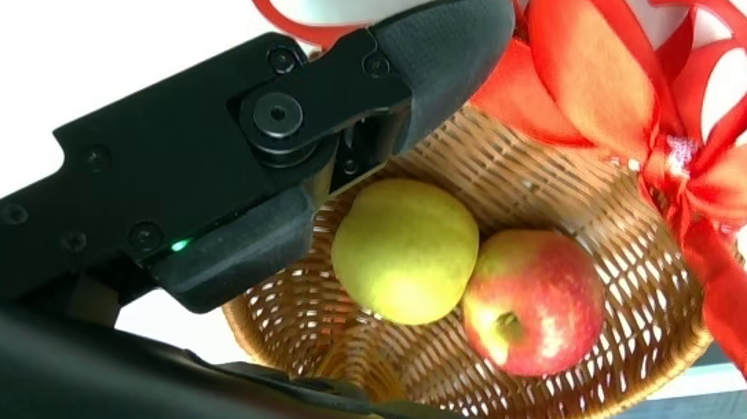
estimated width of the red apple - 2.3 inches
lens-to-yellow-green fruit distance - 8.5 inches
